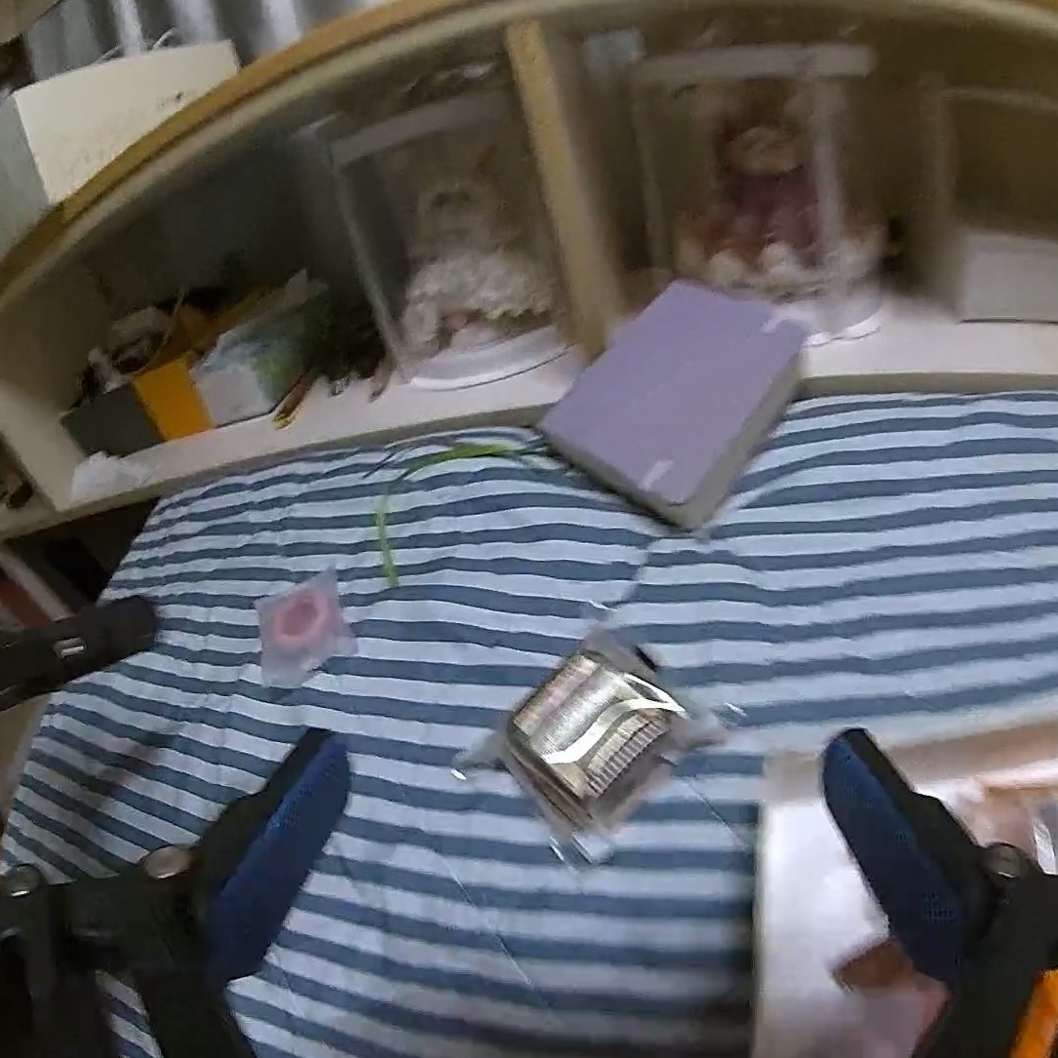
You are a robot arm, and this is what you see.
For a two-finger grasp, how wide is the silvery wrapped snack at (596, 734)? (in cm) Roughly 7.0cm.
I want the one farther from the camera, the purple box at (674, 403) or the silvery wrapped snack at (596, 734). The purple box.
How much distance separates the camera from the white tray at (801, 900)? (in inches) Roughly 7.2in.
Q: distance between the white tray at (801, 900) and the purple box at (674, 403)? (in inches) Roughly 9.5in.
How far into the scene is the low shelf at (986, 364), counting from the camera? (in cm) Roughly 32.8cm.
